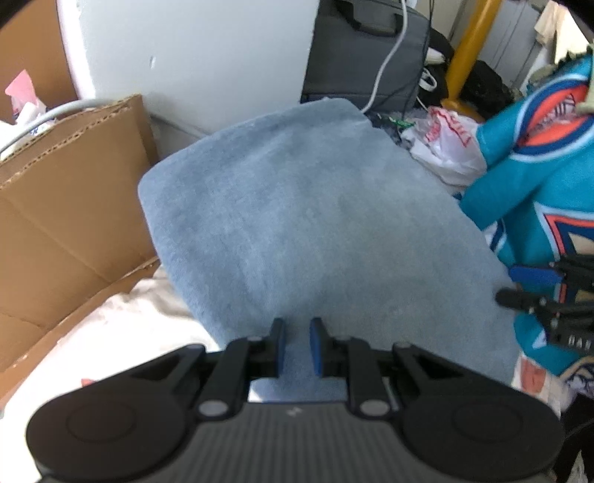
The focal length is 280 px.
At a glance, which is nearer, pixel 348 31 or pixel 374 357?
pixel 374 357

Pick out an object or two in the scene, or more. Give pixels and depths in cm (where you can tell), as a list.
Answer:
- cardboard box (71,208): 16.3 cm
- white plastic bag (449,145): 38.1 cm
- folded light blue fleece cloth (308,227): 18.6 cm
- pale bed sheet (123,334): 26.8 cm
- dark grey bag (368,56): 46.8 cm
- yellow post (472,41)

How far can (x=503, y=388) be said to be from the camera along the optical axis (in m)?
0.057

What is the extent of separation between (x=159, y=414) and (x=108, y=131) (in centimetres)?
18.9

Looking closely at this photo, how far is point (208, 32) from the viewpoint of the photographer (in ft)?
0.549

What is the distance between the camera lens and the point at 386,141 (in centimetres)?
26.2

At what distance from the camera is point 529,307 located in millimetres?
170

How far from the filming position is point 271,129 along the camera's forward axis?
0.740ft

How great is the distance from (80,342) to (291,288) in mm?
292

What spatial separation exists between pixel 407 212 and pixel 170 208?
7.21 inches

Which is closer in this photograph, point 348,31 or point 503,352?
point 503,352

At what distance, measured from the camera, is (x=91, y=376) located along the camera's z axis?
0.244 metres

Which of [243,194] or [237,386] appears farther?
[243,194]

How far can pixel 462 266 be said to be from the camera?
20.2cm

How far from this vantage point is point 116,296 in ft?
0.930

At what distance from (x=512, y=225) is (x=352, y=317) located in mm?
238

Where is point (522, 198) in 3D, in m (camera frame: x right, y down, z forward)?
(0.231, -0.065, 0.208)

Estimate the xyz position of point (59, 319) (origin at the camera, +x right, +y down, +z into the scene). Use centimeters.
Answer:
(-29.8, 7.3, 25.2)
